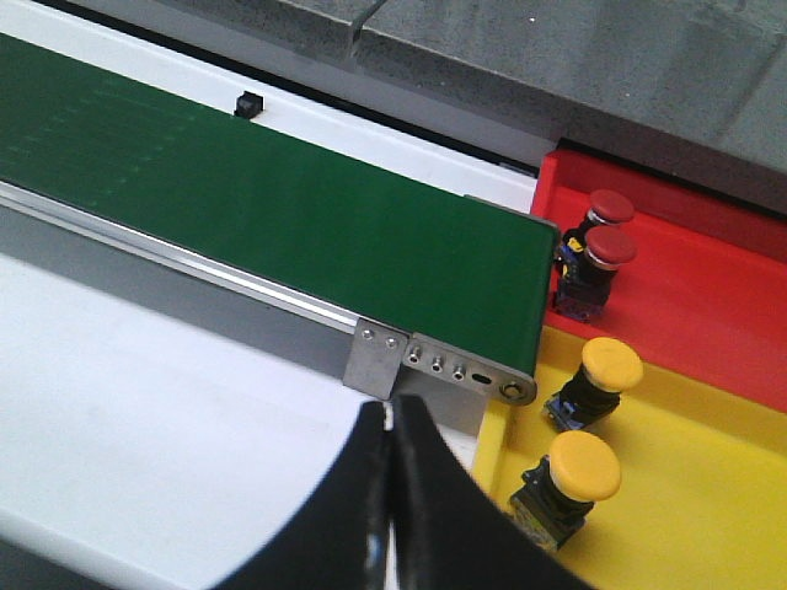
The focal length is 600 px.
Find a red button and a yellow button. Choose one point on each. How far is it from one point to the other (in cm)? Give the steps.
Red button: at (610, 205), depth ≈ 47.9 cm
Yellow button: at (583, 464), depth ≈ 31.0 cm
Offset across the image ≈ 17.0 cm
Depth offset = 47.9 − 31.0 = 16.9 cm
Total distance = √(offset across the image² + depth offset²) = √(17.0² + 16.9²) = 24.0 cm
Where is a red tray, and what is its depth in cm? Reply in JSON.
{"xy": [697, 304], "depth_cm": 53.3}
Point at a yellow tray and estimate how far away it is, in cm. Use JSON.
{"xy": [695, 519], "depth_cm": 38.4}
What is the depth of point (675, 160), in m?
0.566
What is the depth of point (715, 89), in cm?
64.8
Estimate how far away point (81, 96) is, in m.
0.462
